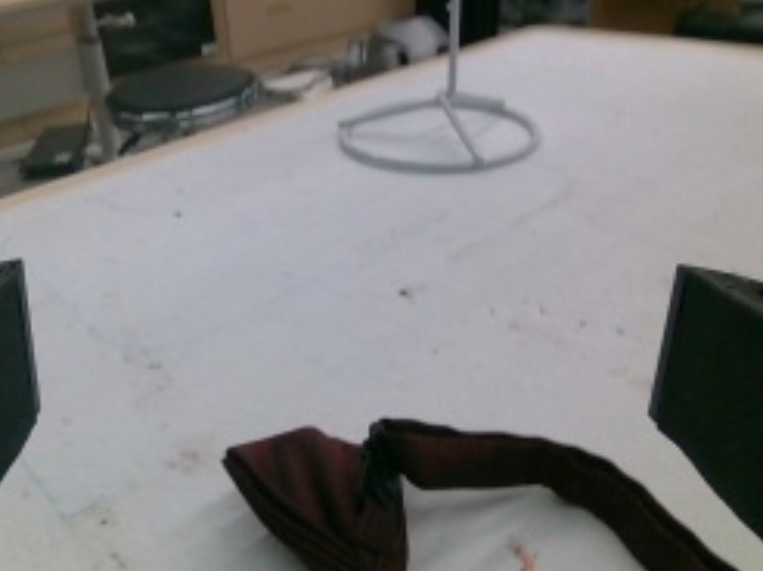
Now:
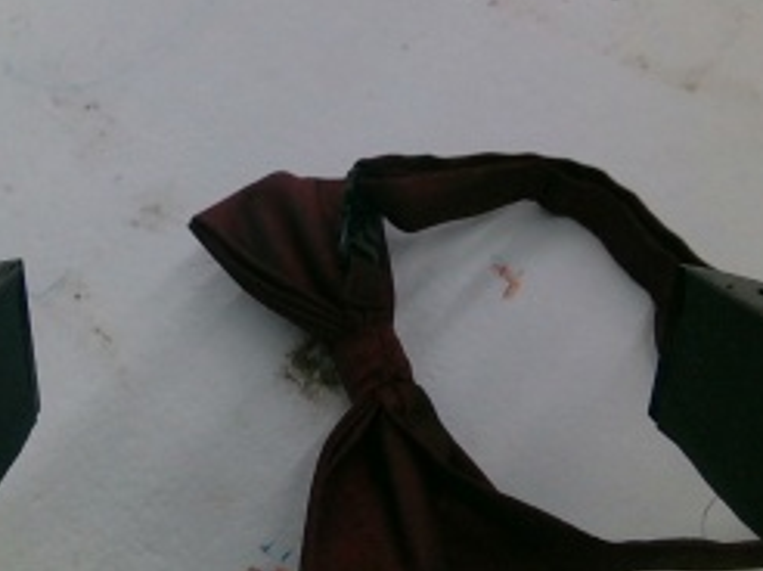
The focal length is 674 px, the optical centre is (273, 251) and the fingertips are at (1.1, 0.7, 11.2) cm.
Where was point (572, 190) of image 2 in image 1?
[583, 478]
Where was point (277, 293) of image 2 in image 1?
[293, 527]
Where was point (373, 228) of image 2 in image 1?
[391, 482]
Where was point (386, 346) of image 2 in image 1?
out of view
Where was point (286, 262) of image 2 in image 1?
[307, 502]
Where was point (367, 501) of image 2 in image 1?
out of view
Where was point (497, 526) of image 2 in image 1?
out of view
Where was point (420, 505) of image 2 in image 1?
out of view
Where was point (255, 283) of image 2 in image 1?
[273, 515]
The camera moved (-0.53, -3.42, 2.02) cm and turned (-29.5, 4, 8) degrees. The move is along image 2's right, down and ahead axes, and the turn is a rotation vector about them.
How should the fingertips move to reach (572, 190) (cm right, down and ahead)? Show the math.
In image 1: (583, 478)
Lens distortion: small
Corrected for the turn = (583, 478) rotated by (29.5, -4, -8) degrees = (525, 81)
Disparity in y = 81 - 190 = -109 px
Pixels from centre = 81 - 251 = -170 px
Depth = (focal length * move down - pixels from centre * move ahead) / disparity = (674 * (-3.42) - (-170) * 2.02) / (-109) = (-2305.08 - (-343.4)) / (-109) = -1961.68 / (-109) = 18.0 cm
Right of the camera = (x - centre x) * depth / focal length = (572 - 273) * 18.0 / 674 = 8.0 cm
Down from the camera = (y - centre y) * depth / focal length = (190 - 251) * 18.0 / 674 = -1.6 cm
Offset = (right, down, depth) - fingertips = (8.0, -1.6, 18.0) - (1.1, 0.7, 11.2) = (6.9, -2.3, 6.8) cm
Between the fingers? no
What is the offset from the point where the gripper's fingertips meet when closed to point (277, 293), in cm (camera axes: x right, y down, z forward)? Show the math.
In image 1: (293, 527)
Lens distortion: small
Corrected for the turn = (293, 527) rotated by (29.5, -4, -8) degrees = (257, 165)
Disparity in y = 165 - 293 = -128 px
Pixels from centre = 165 - 251 = -86 px
Depth = (focal length * move down - pixels from centre * move ahead) / disparity = (674 * (-3.42) - (-86) * 2.02) / (-128) = (-2305.08 - (-173.72)) / (-128) = -2131.36 / (-128) = 16.7 cm
Right of the camera = (x - centre x) * depth / focal length = (277 - 273) * 16.7 / 674 = 0.1 cm
Down from the camera = (y - centre y) * depth / focal length = (293 - 251) * 16.7 / 674 = 1.0 cm
Offset = (right, down, depth) - fingertips = (0.1, 1.0, 16.7) - (1.1, 0.7, 11.2) = (-1.0, 0.3, 5.5) cm
Between the fingers? no
